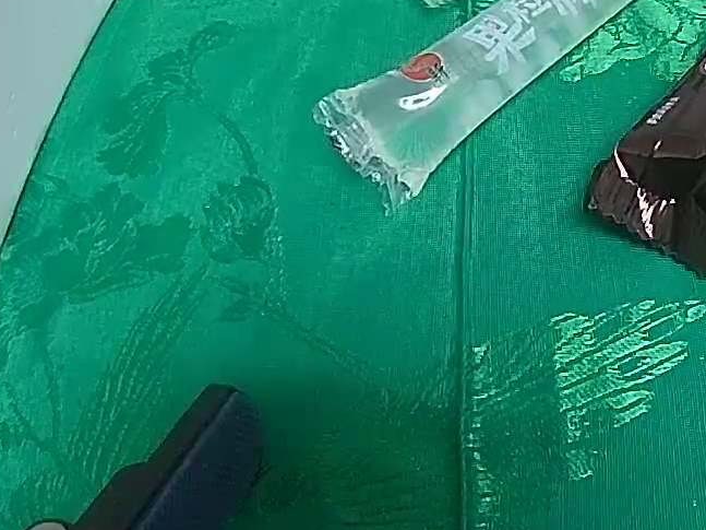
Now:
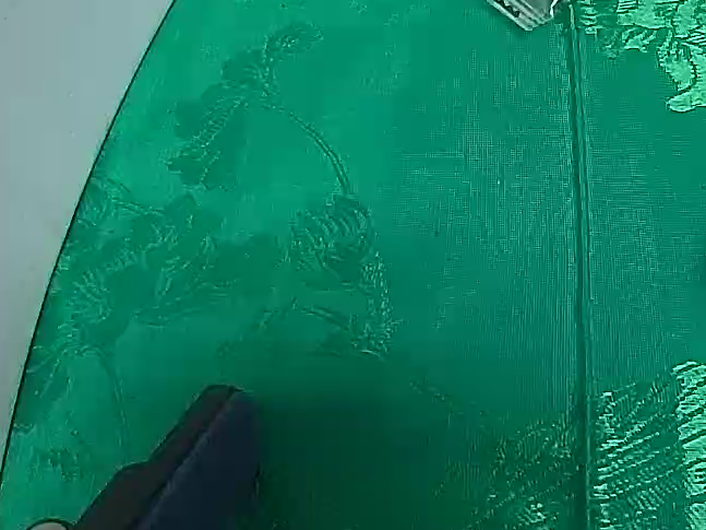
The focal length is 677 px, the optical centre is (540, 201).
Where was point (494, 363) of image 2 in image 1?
[380, 320]
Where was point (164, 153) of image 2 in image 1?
[94, 147]
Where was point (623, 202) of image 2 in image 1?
[508, 167]
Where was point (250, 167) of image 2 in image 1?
[170, 155]
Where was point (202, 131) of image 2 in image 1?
[129, 125]
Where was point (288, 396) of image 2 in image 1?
[195, 358]
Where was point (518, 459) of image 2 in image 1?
[400, 409]
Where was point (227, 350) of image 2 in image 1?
[144, 319]
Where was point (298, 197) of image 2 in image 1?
[210, 178]
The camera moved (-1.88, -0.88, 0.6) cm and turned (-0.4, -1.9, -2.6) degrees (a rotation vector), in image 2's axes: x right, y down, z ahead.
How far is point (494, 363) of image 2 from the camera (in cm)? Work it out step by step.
Match in image 1: (380, 320)
Lens distortion: small
With the camera's turn undone = (380, 320) rotated by (0.4, 1.9, 2.6) degrees = (399, 307)
Shift in x = 399 − 494 = -95 px
Pixels from centre = 399 − 540 = -141 px
Depth = (focal length × move right − pixels from centre × move ahead) / shift = (677 × (-1.88) − (-141) × 0.6) / (-95) = (-1272.76 − (-84.6)) / (-95) = -1188.16 / (-95) = 12.5 cm
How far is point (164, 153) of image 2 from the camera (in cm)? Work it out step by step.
Match in image 1: (94, 147)
Lens distortion: too large to triangulate
Estimated depth ≈ 14.9 cm
